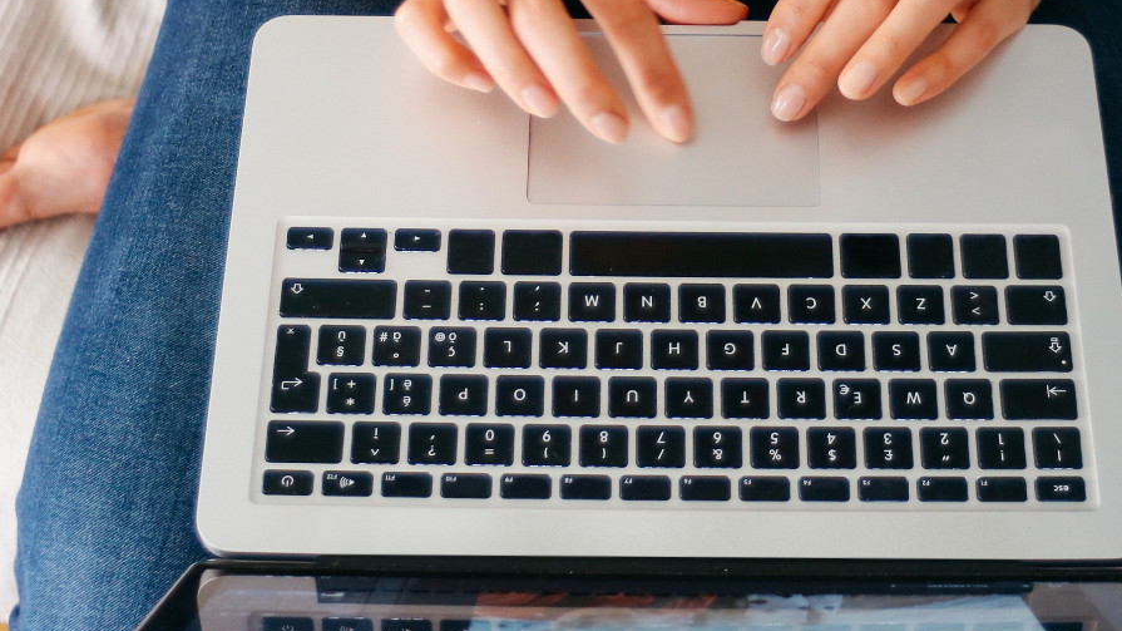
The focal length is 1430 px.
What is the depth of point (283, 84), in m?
0.514
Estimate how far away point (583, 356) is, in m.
0.483
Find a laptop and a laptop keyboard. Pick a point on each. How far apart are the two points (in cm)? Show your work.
Laptop: at (667, 433), depth ≈ 47.8 cm
Laptop keyboard: at (676, 365), depth ≈ 48.3 cm
Offset across the image ≈ 2.2 cm
Depth offset = 48.3 - 47.8 = 0.5 cm
Distance = √(offset across the image² + depth offset²) = √(2.2² + 0.5²) = 2.3 cm
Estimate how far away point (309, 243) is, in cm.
49.1
